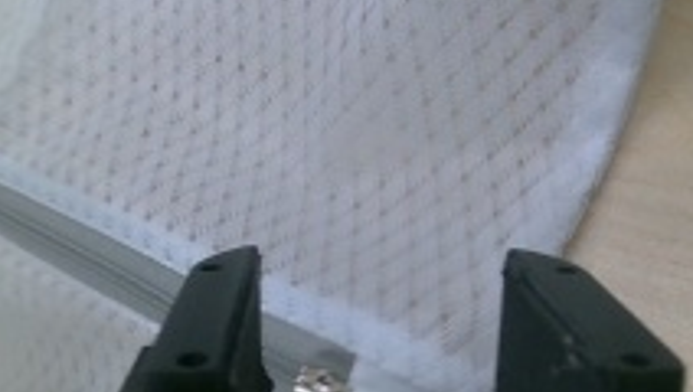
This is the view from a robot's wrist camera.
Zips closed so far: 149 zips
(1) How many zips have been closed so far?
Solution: So far, 149 zips have been closed.
(2) is point column 622, row 86 closer than 200 millimetres to the camera
Solution: yep
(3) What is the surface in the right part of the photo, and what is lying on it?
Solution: A light wood-coloured surface has a white mesh fabric item lying on it.
(4) distance camera point column 191, row 155
(in millimetres)
Solution: 205 millimetres
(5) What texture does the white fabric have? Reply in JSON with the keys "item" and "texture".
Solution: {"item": "white fabric", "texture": "mesh with rows of small holes"}
(6) Has point column 390, row 282 got more than 110 millimetres of space between it and the camera?
Solution: yep
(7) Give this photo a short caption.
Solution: White mesh bag with grey zip
(8) Give the depth of the small metal slider seen at column 321, row 383 relative to the camera. (in millimetres)
Solution: 164 millimetres
